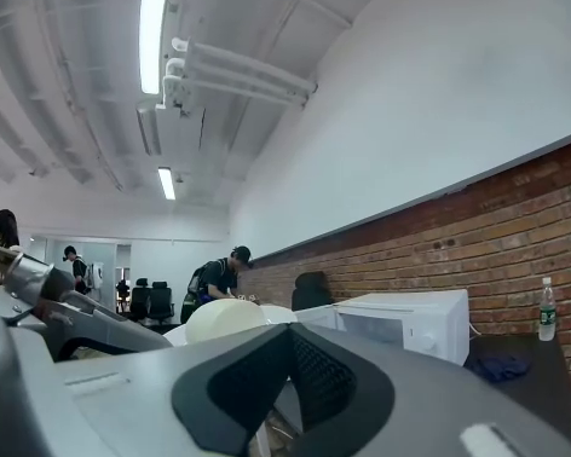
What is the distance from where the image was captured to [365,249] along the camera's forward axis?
1.152m

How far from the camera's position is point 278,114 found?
2.190 m

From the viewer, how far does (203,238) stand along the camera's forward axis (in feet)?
14.959

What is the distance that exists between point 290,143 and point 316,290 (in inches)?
60.05

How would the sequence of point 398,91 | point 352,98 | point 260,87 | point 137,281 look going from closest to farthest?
point 398,91 < point 352,98 < point 260,87 < point 137,281

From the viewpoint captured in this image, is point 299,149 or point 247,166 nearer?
point 299,149

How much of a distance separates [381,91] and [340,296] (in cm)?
145.2

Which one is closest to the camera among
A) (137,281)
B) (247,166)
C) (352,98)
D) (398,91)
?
(398,91)

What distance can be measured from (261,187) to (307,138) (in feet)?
3.940

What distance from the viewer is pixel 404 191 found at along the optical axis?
0.794 m

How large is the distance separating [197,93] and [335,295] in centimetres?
269.9

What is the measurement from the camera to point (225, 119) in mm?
2308

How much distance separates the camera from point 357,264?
3.977ft

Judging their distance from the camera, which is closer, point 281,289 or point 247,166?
point 281,289

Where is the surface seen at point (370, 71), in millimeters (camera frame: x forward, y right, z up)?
(933, 551, 1050)

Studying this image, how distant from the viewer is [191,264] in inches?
168.12

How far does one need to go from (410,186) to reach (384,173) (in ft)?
0.598

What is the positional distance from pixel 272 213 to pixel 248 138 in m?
1.293

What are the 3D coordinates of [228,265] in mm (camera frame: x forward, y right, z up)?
(1954, -636, -404)

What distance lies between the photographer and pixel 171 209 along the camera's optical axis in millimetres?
4404

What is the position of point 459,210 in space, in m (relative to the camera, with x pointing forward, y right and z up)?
(0.649, 0.803, 0.089)

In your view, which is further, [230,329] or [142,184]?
[142,184]

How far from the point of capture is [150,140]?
197.8cm
